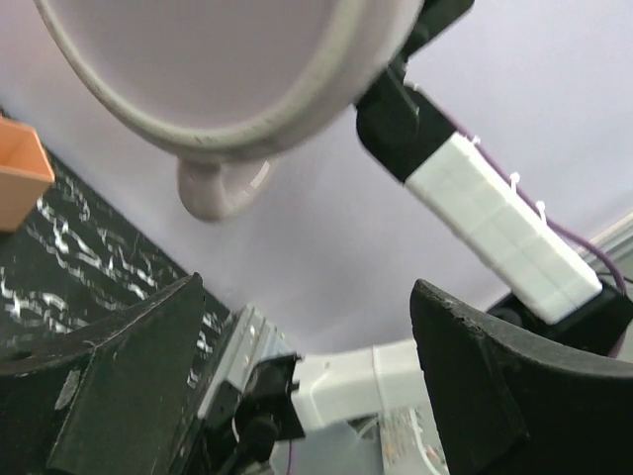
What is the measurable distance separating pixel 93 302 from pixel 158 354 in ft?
1.379

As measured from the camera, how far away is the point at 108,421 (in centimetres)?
8.3

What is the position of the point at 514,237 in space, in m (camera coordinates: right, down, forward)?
(0.162, -0.002, 0.304)

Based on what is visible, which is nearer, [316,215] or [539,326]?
[539,326]

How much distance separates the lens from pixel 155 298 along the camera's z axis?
124 millimetres

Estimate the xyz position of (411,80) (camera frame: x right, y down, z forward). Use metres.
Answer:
(0.150, -0.233, 0.563)

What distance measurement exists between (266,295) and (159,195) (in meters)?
0.253

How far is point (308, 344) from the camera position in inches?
28.94

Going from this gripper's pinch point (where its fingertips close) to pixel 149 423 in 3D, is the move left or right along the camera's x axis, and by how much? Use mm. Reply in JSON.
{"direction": "left", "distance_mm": 41}

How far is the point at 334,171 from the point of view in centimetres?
61.6

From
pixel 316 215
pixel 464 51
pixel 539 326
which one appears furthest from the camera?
pixel 316 215

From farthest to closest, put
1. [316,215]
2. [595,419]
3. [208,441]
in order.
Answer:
[316,215] → [208,441] → [595,419]

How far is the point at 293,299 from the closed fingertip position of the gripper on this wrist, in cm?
56.2

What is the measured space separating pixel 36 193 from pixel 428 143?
0.412 metres

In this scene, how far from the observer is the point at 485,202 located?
297 mm

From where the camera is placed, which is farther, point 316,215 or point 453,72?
point 316,215

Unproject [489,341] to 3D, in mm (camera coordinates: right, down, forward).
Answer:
(41, 23, 88)

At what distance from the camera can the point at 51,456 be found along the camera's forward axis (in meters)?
0.068

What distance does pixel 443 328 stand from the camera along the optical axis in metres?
0.114

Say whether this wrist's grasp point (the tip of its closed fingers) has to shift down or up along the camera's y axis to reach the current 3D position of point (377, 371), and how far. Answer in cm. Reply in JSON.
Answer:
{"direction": "down", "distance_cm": 10.6}

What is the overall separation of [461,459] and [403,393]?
0.285 metres

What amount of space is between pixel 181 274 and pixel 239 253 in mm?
104

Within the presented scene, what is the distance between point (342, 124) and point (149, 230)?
0.357 meters

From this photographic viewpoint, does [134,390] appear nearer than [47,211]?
Yes

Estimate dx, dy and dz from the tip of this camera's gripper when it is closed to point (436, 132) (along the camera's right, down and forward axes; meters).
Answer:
(0.095, -0.098, 0.133)

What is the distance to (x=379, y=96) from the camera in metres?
0.268

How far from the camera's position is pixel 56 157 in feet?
1.926
